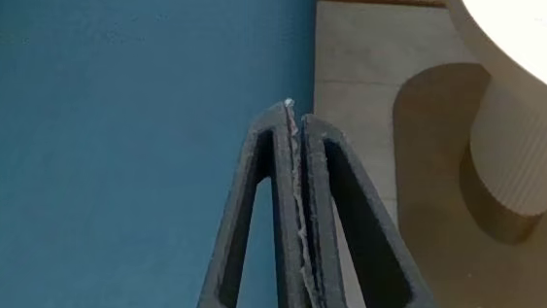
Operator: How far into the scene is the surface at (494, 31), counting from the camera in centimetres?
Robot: 40.3 cm.
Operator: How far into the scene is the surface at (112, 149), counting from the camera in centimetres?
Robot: 73.0 cm.
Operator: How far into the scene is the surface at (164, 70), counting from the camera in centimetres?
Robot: 82.3 cm.
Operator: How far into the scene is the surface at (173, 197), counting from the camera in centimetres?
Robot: 68.9 cm.
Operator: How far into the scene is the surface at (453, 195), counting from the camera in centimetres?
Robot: 126.9 cm.
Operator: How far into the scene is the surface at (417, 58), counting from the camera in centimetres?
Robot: 157.7 cm.
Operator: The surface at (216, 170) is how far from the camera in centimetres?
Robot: 71.6 cm.
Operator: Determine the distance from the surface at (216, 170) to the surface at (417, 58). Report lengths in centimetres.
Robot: 98.9 cm.
